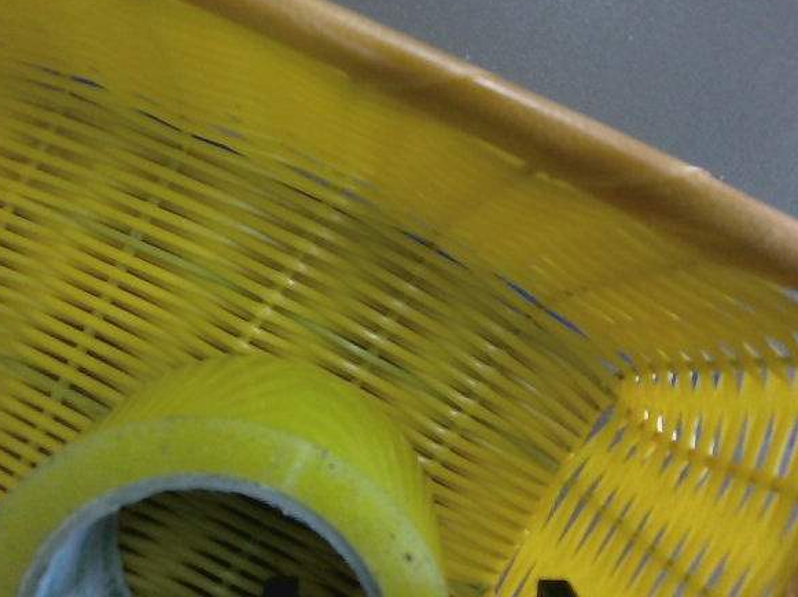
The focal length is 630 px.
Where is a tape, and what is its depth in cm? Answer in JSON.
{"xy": [279, 432], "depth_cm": 12.7}
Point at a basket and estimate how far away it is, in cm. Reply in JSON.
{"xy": [187, 164], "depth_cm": 17.5}
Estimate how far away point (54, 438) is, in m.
0.184
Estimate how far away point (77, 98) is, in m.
0.174
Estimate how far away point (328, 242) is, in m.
0.175
